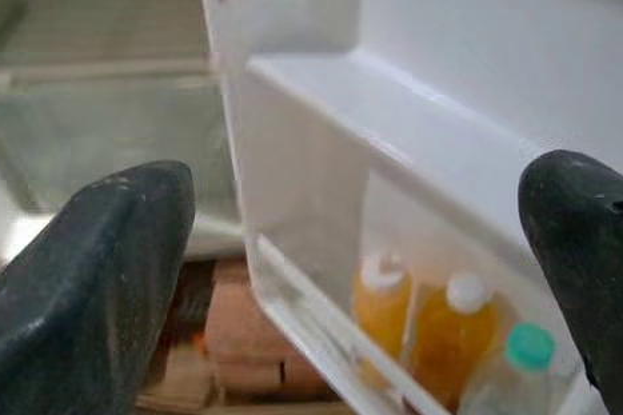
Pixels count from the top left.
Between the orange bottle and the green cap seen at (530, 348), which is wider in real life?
The orange bottle
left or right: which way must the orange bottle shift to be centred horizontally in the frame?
Left
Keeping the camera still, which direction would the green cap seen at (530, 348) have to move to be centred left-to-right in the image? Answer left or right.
Left
